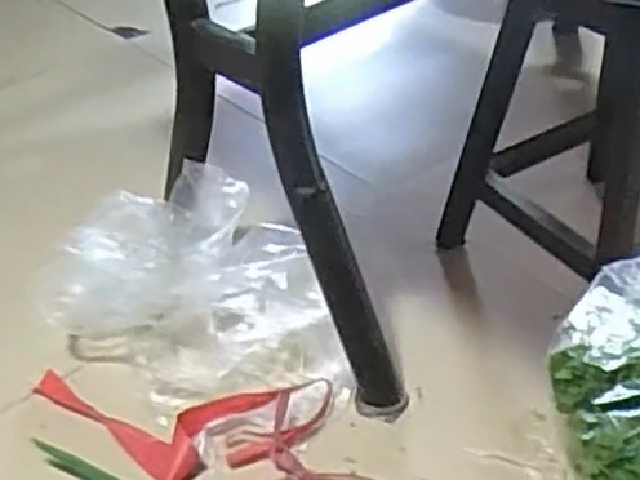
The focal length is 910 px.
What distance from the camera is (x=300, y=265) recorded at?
1.05 meters

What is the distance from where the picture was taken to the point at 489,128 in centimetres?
109.9

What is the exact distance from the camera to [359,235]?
1.23 metres

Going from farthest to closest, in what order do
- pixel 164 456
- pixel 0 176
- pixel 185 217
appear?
1. pixel 0 176
2. pixel 185 217
3. pixel 164 456

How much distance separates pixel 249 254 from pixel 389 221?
23.7cm

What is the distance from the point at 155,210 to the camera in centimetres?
112.3

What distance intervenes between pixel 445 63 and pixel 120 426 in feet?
3.12

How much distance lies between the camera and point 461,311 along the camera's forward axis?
3.772 ft

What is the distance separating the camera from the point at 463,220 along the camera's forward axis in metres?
1.20

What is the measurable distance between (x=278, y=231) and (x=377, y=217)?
19.3cm

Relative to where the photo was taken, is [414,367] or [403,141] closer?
[414,367]

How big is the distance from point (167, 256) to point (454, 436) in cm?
37.9

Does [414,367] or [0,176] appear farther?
[0,176]

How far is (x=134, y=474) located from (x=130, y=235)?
340mm

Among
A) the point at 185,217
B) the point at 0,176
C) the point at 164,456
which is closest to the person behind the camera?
the point at 164,456

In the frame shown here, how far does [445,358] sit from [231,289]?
274 millimetres

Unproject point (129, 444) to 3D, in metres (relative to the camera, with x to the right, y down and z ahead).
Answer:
(-0.210, 0.226, 1.008)

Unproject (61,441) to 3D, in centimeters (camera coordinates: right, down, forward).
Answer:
(-28.8, 22.4, 101.5)

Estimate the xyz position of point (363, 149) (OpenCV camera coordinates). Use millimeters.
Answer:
(67, -140, 1400)

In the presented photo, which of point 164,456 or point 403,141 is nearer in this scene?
point 164,456

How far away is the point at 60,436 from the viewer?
3.350 ft

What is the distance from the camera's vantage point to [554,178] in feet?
4.39

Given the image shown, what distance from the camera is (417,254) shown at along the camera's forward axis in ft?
3.98
